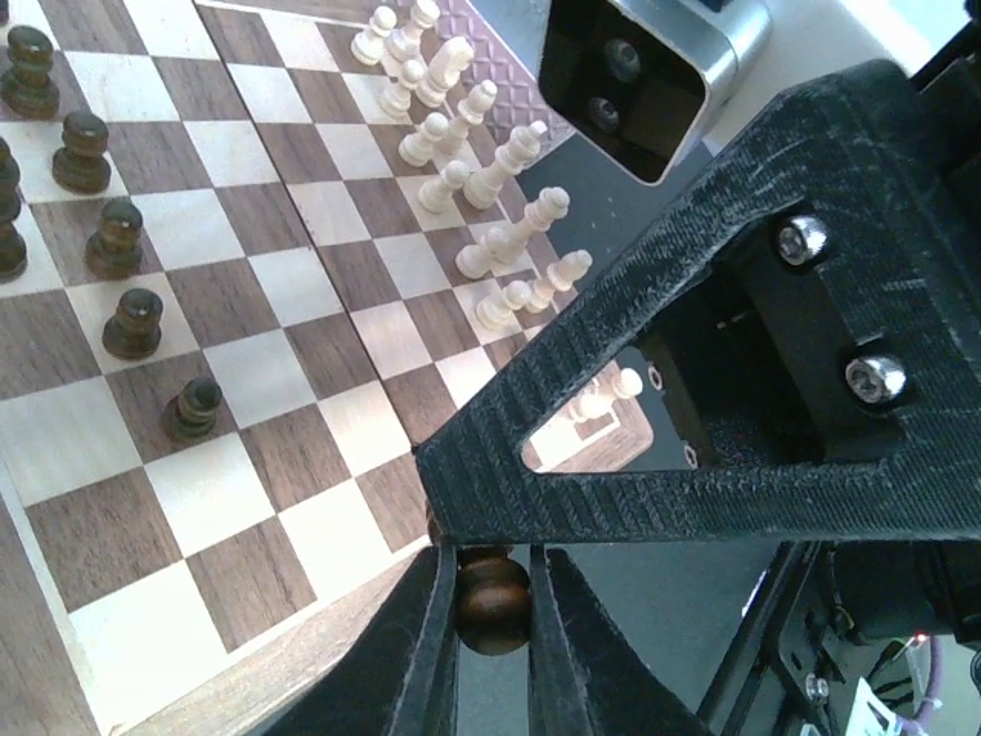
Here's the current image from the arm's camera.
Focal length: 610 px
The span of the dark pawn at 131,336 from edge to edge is 0.015 metres.
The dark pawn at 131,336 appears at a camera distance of 0.177 metres.
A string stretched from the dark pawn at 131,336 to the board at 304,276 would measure 0.072 metres.
